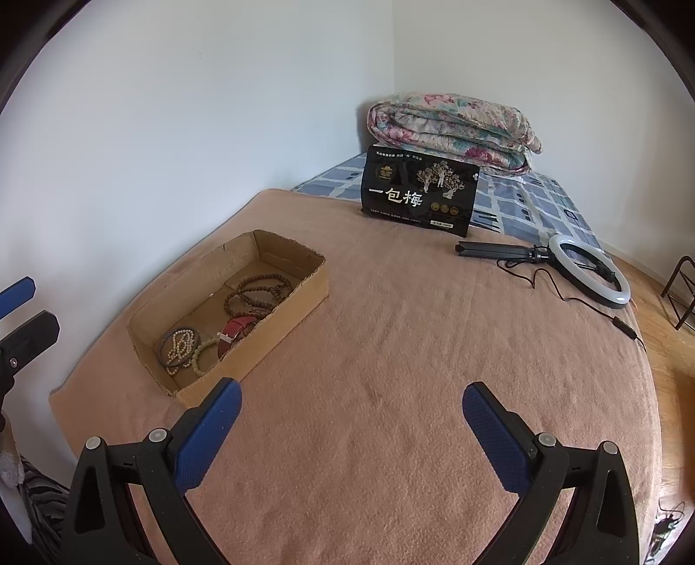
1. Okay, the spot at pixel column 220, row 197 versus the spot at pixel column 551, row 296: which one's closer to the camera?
The spot at pixel column 551, row 296, by the look of it.
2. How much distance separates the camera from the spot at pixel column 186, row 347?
Roughly 0.310m.
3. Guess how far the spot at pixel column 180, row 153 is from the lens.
It's about 0.402m away.
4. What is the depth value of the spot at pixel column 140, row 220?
It's roughly 0.379m from the lens.
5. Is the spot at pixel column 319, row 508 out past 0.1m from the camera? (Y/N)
Y.
